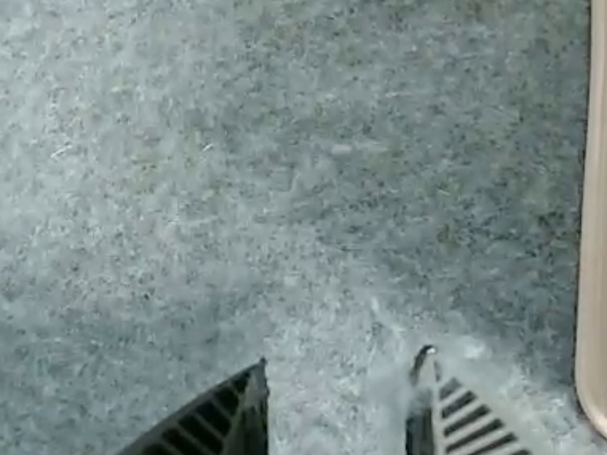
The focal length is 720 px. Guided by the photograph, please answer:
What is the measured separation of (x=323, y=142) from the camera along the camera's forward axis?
203 millimetres

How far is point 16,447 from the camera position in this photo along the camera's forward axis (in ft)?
0.603

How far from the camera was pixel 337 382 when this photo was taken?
0.600 ft

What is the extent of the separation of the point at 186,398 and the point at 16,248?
6.4 cm

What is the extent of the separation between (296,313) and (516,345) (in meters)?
0.057

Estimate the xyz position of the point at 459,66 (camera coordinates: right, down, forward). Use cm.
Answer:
(4.4, -4.5, 20.7)

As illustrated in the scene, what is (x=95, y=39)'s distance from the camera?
21.8 cm

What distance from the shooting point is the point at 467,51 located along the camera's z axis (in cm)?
20.8

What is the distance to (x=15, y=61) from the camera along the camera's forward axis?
218 mm

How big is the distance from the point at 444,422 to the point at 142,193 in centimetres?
12.2

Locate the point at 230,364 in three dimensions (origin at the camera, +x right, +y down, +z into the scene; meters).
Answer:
(-0.019, 0.036, 0.186)

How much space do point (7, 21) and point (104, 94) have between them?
0.040 meters

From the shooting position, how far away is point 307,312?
189 millimetres

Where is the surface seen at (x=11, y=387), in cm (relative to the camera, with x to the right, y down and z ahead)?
(-7.7, 4.2, 18.9)

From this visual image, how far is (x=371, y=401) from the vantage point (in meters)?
0.181

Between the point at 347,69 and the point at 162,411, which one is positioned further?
the point at 347,69

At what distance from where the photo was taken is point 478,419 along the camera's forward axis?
10.7 cm

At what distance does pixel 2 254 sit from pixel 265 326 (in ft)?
0.250

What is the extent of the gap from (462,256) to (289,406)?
0.197 ft

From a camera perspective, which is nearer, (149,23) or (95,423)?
(95,423)

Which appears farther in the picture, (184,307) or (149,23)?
(149,23)
